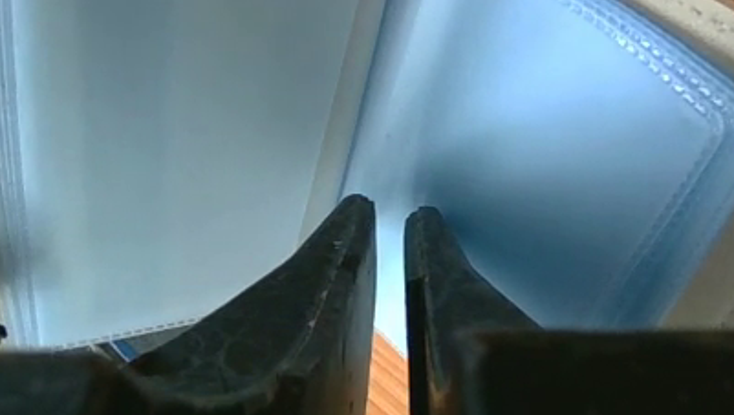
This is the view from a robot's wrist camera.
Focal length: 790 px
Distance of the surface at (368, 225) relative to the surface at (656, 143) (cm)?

5.3

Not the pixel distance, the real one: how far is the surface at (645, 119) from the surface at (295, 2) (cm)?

5.4

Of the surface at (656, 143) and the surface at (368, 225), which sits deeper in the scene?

surface at (368, 225)

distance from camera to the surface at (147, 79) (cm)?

11.6

